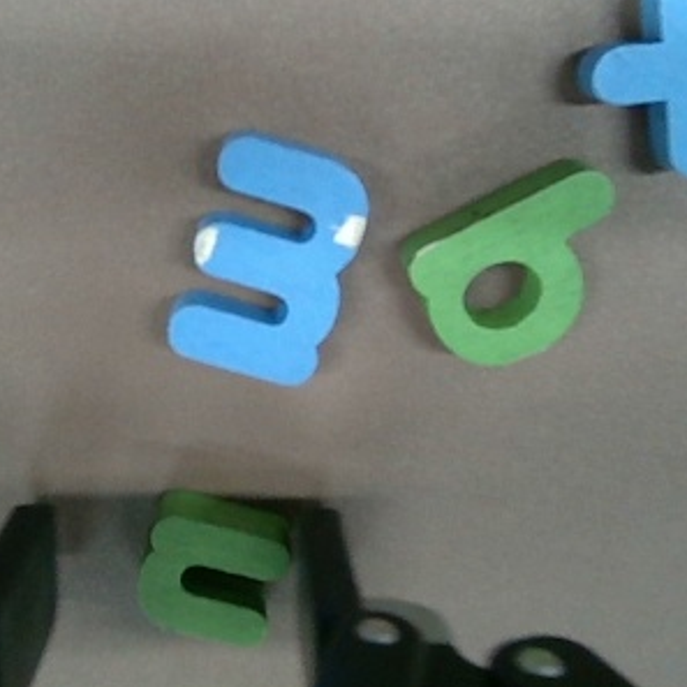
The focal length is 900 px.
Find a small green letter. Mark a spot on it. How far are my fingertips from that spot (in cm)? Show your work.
Where the fingertips would meet: at (173, 589), depth ≈ 16.4 cm
Small green letter: at (218, 565), depth ≈ 15.1 cm
Ahead = object depth − fingertip depth = 15.1 − 16.4 = -1.3 cm
Right of the fingertips ≈ 0.8 cm
Down from the fingertips ≈ -0.9 cm
Total distance = √(ahead² + right² + down²) = √((-1.3)² + 0.8² + (-0.9)²) = 1.8 cm
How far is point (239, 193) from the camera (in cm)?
14.1
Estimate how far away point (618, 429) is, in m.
0.150
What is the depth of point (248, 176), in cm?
13.3
